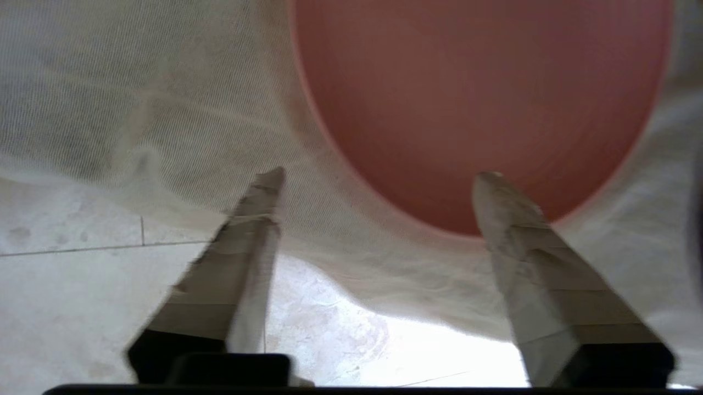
camera to the point at 536,342 distance pls
Give it in cm. It's 8.2 cm away.
Could you estimate how far the plate at pixel 483,99 is from the camera (cm)? Close to 18.8 cm.
Is the point at 311,109 set back farther from the camera than the point at 22,343? Return a boolean. false
Distance of the point at 561,218 from the lens (cm)? Roughly 19.1 cm from the viewpoint.
